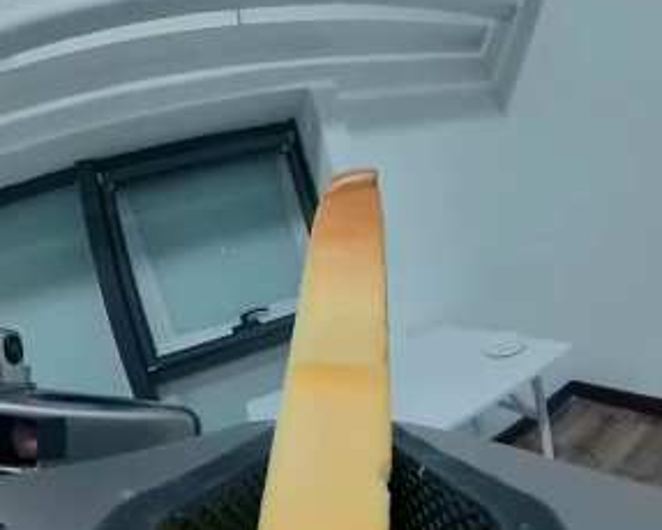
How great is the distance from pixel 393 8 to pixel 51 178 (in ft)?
5.186

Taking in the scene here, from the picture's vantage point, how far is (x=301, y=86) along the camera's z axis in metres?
1.222

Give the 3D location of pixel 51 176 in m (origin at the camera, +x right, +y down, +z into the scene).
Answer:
(-1.147, -0.360, 1.189)

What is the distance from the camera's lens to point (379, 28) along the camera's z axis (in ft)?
4.253

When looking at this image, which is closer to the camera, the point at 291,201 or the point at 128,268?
the point at 128,268

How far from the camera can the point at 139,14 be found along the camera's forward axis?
829 mm

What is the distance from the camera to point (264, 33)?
3.751 ft

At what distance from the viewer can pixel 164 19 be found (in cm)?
96.0

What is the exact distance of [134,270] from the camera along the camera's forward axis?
133.0cm

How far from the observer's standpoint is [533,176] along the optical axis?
1.520m

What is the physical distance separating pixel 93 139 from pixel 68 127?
4.29 inches

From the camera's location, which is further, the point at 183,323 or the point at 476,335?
the point at 183,323

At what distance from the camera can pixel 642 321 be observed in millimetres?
1183

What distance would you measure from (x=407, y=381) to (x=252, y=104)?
110.8cm

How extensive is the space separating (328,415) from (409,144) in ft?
4.783

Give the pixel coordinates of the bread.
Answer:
(333, 390)

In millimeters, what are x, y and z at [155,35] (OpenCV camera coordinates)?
(-586, -761, 964)

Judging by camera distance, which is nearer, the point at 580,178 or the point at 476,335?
the point at 476,335
